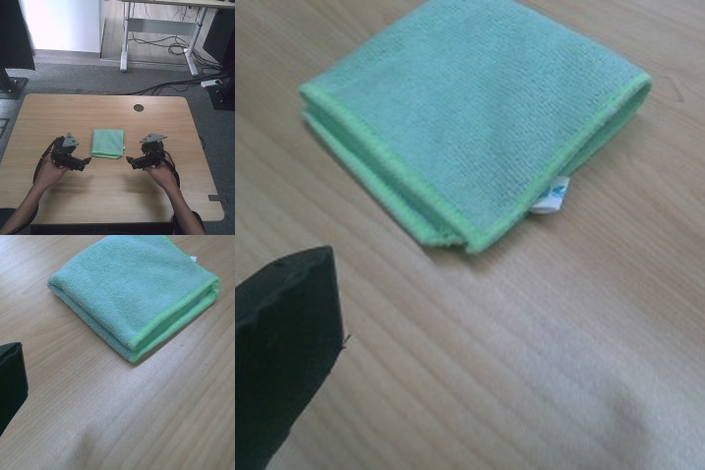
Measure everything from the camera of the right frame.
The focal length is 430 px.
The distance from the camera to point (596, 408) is 14.4 cm.
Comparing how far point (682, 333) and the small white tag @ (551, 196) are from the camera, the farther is the small white tag @ (551, 196).
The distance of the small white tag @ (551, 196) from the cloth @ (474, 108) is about 5.3 cm.
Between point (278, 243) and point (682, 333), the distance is 16.9 cm.
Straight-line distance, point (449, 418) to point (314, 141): 14.8 cm.
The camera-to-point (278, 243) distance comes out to 19.1 cm.
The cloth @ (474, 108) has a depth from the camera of 19.1 cm.
